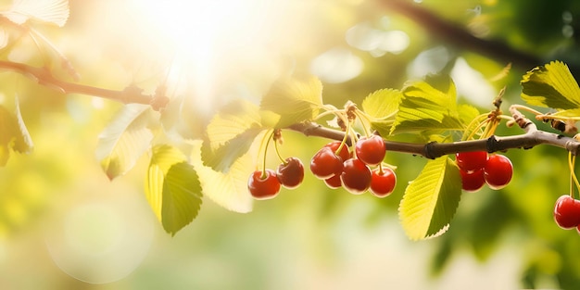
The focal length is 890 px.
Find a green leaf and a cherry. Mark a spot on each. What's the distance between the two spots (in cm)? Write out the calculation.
Green leaf: at (172, 188), depth ≈ 58.5 cm
Cherry: at (498, 171), depth ≈ 54.9 cm
Offset in the image plane ≈ 20.5 cm
Depth offset = 58.5 - 54.9 = 3.6 cm
Total distance = √(offset in the image plane² + depth offset²) = √(20.5² + 3.6²) = 20.8 cm
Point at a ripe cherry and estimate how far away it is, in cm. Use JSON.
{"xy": [356, 176], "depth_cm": 53.4}
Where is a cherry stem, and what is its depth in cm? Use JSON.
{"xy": [265, 148], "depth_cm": 56.0}
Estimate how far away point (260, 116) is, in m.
0.53
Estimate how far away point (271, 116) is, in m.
0.53
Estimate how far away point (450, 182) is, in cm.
53.8
